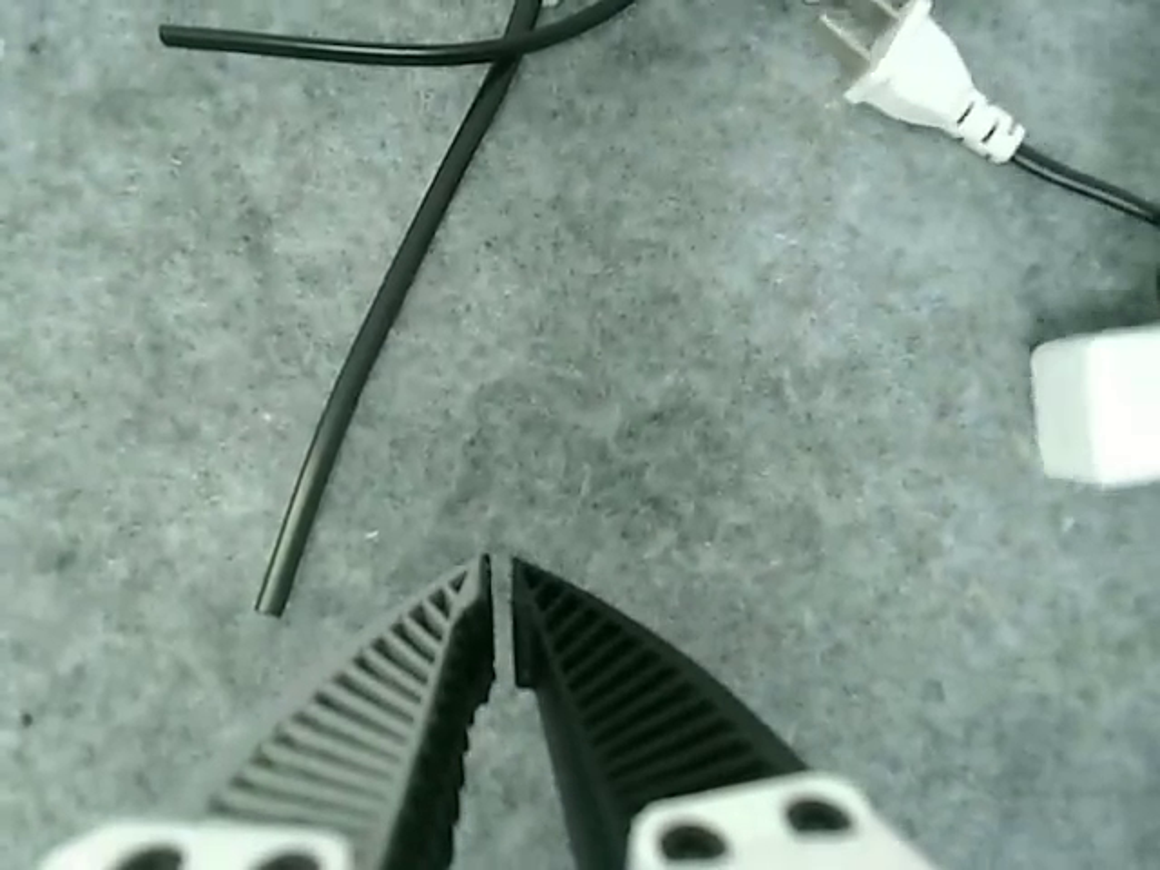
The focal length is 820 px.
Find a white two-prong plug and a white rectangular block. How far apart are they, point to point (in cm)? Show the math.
White two-prong plug: at (916, 64), depth ≈ 17.6 cm
White rectangular block: at (1095, 403), depth ≈ 17.2 cm
Offset across the image ≈ 8.1 cm
Depth offset = 17.6 - 17.2 = 0.4 cm
Straight-line distance = √(offset across the image² + depth offset²) = √(8.1² + 0.4²) = 8.1 cm
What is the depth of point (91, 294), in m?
0.156
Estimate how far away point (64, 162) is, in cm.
15.8
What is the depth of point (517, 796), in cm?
15.7
